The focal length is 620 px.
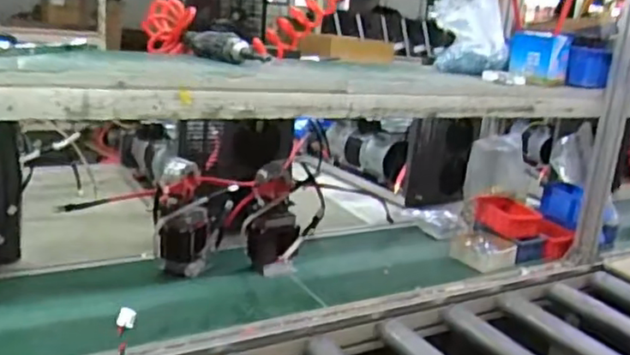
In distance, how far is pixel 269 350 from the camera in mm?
1008

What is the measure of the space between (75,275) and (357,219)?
71.4cm

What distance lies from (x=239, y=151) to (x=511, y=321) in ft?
2.296

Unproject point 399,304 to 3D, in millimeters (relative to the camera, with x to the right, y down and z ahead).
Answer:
(160, 239, 1155)

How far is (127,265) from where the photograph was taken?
122.7cm

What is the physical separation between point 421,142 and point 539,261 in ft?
1.498

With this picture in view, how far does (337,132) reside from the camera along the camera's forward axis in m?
1.945

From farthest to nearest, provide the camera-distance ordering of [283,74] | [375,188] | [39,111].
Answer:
[375,188]
[283,74]
[39,111]

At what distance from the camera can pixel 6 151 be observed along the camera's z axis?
3.649 feet

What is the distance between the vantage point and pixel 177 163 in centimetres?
116.3

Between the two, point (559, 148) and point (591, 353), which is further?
point (559, 148)

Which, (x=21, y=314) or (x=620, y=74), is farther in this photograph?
(x=620, y=74)

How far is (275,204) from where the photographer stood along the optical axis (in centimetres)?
120.0

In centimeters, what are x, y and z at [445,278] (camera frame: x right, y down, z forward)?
(29.4, 22.7, 138.0)

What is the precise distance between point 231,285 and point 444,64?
67.2 centimetres

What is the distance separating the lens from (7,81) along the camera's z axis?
762mm

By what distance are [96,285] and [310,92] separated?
1.792ft

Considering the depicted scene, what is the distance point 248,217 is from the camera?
120.6cm

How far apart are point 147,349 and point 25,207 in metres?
0.686

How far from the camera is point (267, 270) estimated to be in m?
1.229

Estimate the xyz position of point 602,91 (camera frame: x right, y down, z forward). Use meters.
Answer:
(0.632, -0.190, 1.325)

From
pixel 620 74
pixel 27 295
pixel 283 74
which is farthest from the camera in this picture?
pixel 620 74

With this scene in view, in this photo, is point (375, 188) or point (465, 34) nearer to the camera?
point (465, 34)
